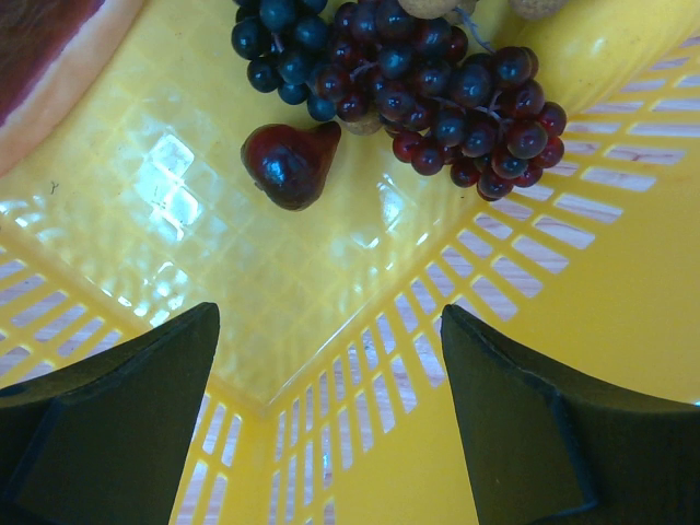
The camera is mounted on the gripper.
[INFO] the dark red-brown pear-shaped fruit at (x=288, y=159) measured width: 4.5 cm.
[INFO] depth reading for the long maroon toy food at (x=57, y=43): 21.0 cm.
